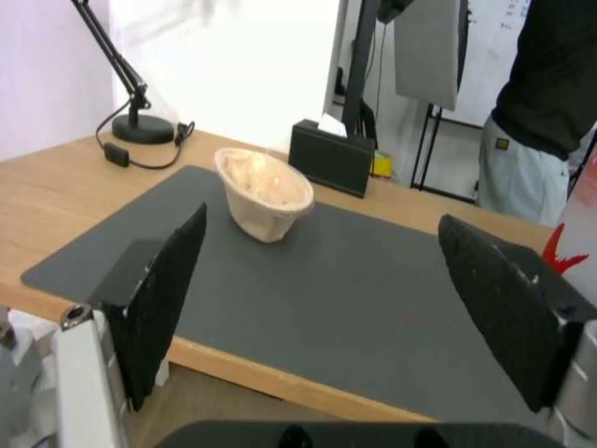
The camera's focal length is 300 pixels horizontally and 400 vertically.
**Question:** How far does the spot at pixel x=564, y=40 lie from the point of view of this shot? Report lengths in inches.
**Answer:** 41.1

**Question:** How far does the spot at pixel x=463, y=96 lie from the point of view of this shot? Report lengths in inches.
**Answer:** 103.4

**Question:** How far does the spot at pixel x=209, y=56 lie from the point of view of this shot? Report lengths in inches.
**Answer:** 34.8

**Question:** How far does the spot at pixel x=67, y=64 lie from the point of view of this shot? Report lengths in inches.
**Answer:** 35.8

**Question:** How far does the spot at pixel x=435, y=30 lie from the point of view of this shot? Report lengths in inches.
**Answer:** 69.7

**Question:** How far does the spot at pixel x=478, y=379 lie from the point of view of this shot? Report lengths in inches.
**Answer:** 13.4

